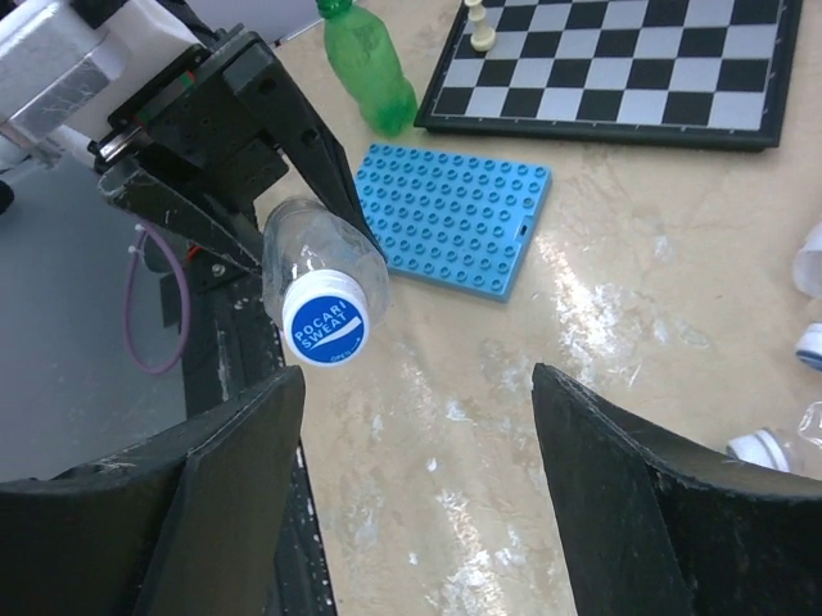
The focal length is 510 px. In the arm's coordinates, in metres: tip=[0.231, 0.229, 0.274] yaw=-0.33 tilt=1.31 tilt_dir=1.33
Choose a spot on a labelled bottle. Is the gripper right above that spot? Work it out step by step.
Labelled bottle: pixel (326, 291)
Spot straight below the gripper: (533, 475)
Error right in the image ≈ -0.030 m
Error up in the image ≈ 0.031 m
Image right, in the arm's axes = (cos(yaw), sin(yaw)) = (cos(-0.33), sin(-0.33)) = (0.946, -0.324)
Image up, in the arm's axes = (-sin(yaw), cos(yaw)) = (0.324, 0.946)
Move = error right × image right + error up × image up = -0.030 × (0.946, -0.324) + 0.031 × (0.324, 0.946) = (-0.018, 0.039) m
Target = tip + move = (0.231, 0.229) + (-0.018, 0.039) = (0.213, 0.268) m
Distance to move = √((-0.018)² + 0.039²) = 0.043 m
Lined up (within 0.02 m)? 0.043 ≥ 0.02, so no
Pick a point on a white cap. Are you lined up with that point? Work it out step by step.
White cap: pixel (326, 326)
Spot straight below the gripper: (533, 475)
Error right in the image ≈ -0.033 m
Error up in the image ≈ 0.022 m
Image right, in the arm's axes = (cos(yaw), sin(yaw)) = (cos(-0.33), sin(-0.33)) = (0.946, -0.324)
Image up, in the arm's axes = (-sin(yaw), cos(yaw)) = (0.324, 0.946)
Move = error right × image right + error up × image up = -0.033 × (0.946, -0.324) + 0.022 × (0.324, 0.946) = (-0.024, 0.032) m
Target = tip + move = (0.231, 0.229) + (-0.024, 0.032) = (0.207, 0.261) m
Distance to move = √((-0.024)² + 0.032²) = 0.040 m
Lined up (within 0.02 m)? 0.040 ≥ 0.02, so no
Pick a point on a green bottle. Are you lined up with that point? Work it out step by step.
Green bottle: pixel (364, 60)
Spot straight below the gripper: (533, 475)
Error right in the image ≈ -0.103 m
Error up in the image ≈ 0.347 m
Image right, in the arm's axes = (cos(yaw), sin(yaw)) = (cos(-0.33), sin(-0.33)) = (0.946, -0.324)
Image up, in the arm's axes = (-sin(yaw), cos(yaw)) = (0.324, 0.946)
Move = error right × image right + error up × image up = -0.103 × (0.946, -0.324) + 0.347 × (0.324, 0.946) = (0.015, 0.362) m
Target = tip + move = (0.231, 0.229) + (0.015, 0.362) = (0.246, 0.591) m
Distance to move = √(0.015² + 0.362²) = 0.362 m
Lined up (within 0.02 m)? 0.362 ≥ 0.02, so no
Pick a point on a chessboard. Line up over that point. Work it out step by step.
Chessboard: pixel (691, 73)
Spot straight below the gripper: (533, 475)
Error right in the image ≈ 0.167 m
Error up in the image ≈ 0.316 m
Image right, in the arm's axes = (cos(yaw), sin(yaw)) = (cos(-0.33), sin(-0.33)) = (0.946, -0.324)
Image up, in the arm's axes = (-sin(yaw), cos(yaw)) = (0.324, 0.946)
Move = error right × image right + error up × image up = 0.167 × (0.946, -0.324) + 0.316 × (0.324, 0.946) = (0.260, 0.245) m
Target = tip + move = (0.231, 0.229) + (0.260, 0.245) = (0.491, 0.474) m
Distance to move = √(0.260² + 0.245²) = 0.357 m
Already lined up (within 0.02 m)? 0.357 ≥ 0.02, so no
